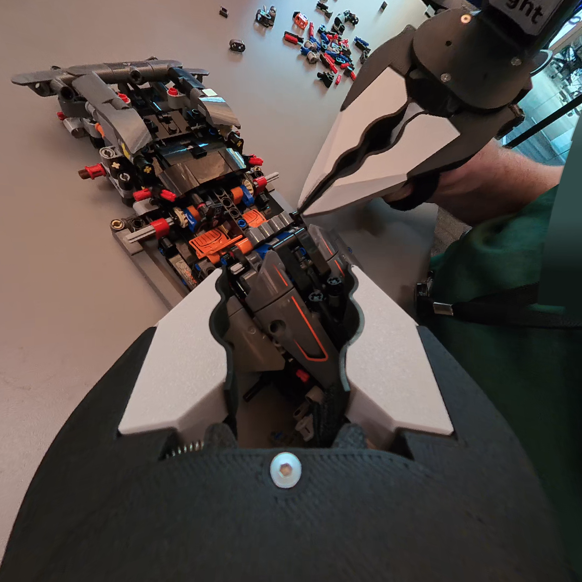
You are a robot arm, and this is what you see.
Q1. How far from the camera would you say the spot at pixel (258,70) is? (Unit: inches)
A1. 10.3 inches

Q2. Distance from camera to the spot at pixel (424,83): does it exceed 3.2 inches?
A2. Yes

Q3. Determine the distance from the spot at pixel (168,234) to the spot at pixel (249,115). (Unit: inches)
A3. 6.1 inches

